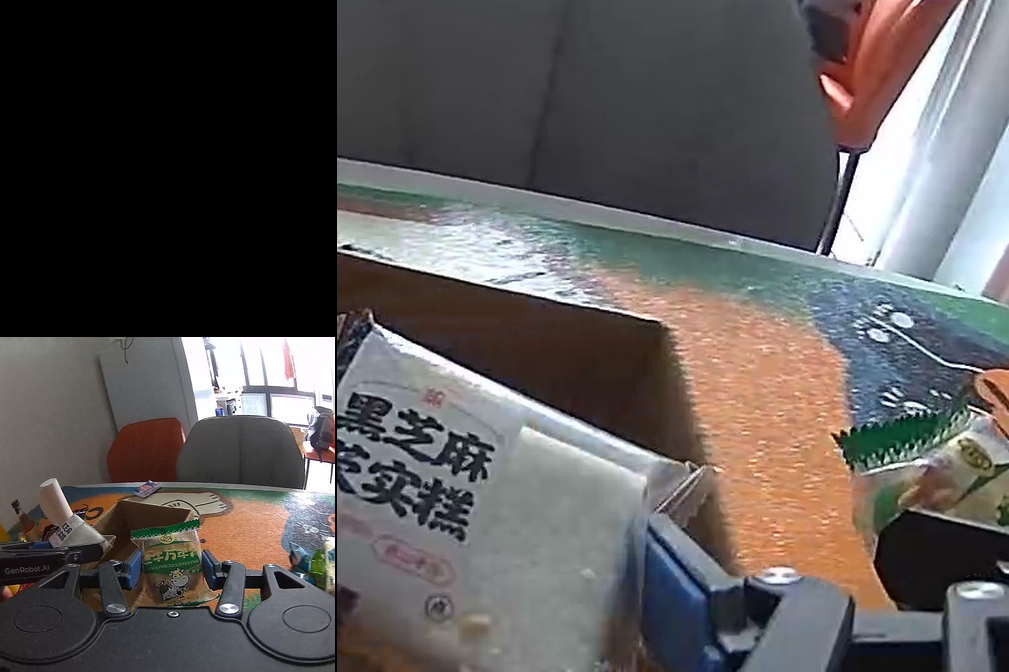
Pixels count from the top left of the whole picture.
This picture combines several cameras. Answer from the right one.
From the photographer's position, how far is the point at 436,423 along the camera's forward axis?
0.451 feet

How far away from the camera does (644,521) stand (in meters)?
0.142

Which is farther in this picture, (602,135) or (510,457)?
(602,135)

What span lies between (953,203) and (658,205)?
4.764 ft

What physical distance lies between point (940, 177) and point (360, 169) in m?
1.712

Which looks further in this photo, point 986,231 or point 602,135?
point 986,231

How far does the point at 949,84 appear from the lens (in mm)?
1972

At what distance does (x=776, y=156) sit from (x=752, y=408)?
330 millimetres

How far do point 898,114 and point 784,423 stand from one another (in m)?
1.898

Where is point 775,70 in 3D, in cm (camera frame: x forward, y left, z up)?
(73.6, -8.9, 21.3)

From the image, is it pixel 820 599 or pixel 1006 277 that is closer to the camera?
pixel 820 599

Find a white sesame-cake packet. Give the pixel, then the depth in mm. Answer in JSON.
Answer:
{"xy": [456, 522], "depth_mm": 129}

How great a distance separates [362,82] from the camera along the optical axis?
2.089 feet

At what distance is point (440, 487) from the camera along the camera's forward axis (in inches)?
5.17

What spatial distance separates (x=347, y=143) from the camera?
63.7cm

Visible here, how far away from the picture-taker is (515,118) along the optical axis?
72.7 centimetres

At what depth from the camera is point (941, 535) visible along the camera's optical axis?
0.564 feet

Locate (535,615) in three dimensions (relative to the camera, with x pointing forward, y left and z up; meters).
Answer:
(0.126, 0.018, -0.039)
